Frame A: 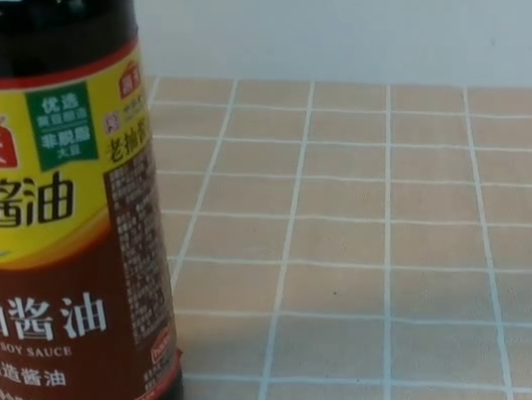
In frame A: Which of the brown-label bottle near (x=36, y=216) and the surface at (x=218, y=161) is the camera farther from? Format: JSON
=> {"estimate": "surface at (x=218, y=161)"}
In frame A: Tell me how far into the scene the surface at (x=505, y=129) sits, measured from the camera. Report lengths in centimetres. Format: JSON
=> {"estimate_cm": 56.7}
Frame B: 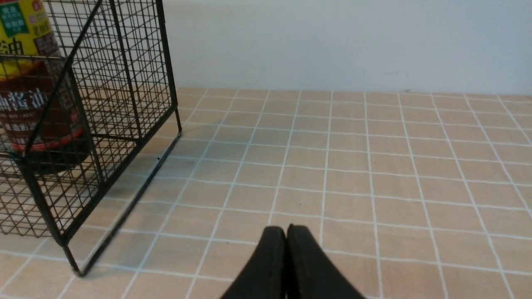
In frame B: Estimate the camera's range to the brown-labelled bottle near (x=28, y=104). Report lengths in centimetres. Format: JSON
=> {"estimate_cm": 28.8}
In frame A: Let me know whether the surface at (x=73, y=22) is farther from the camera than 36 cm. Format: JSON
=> {"estimate": false}
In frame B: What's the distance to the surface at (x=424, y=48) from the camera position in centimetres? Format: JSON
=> {"estimate_cm": 57.2}
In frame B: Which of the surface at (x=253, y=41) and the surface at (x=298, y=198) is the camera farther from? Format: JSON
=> {"estimate": "surface at (x=253, y=41)"}
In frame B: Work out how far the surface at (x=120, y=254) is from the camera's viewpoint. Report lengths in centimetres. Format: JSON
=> {"estimate_cm": 34.3}
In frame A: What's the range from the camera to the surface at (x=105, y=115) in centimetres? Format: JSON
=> {"estimate_cm": 26.2}
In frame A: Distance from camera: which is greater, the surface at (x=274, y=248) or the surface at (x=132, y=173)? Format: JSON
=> {"estimate": "surface at (x=274, y=248)"}
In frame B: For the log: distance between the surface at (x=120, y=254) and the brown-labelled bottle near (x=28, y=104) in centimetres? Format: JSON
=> {"estimate_cm": 14.9}
